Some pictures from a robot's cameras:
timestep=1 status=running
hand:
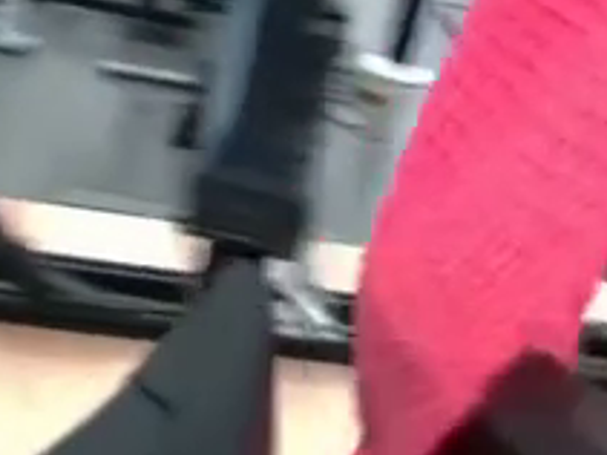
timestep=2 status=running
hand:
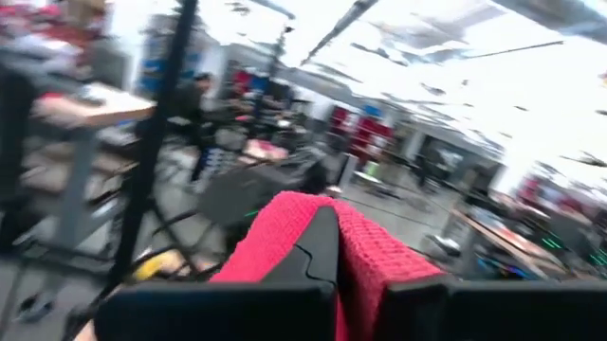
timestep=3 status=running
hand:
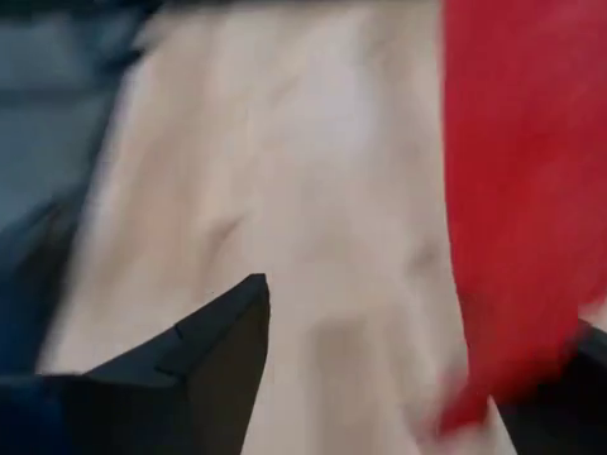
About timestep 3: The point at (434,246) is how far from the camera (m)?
0.329

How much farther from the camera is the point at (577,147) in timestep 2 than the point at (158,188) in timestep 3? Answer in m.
3.075

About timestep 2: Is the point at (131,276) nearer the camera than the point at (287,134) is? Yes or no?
yes

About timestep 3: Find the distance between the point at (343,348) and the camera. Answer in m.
0.289

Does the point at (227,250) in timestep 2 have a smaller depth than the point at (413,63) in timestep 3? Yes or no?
yes

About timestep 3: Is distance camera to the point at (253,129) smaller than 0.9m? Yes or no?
yes

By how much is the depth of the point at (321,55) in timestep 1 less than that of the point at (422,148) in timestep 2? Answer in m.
4.242

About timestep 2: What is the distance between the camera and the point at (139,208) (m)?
0.676

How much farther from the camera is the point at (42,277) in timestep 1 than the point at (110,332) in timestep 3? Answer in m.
0.366

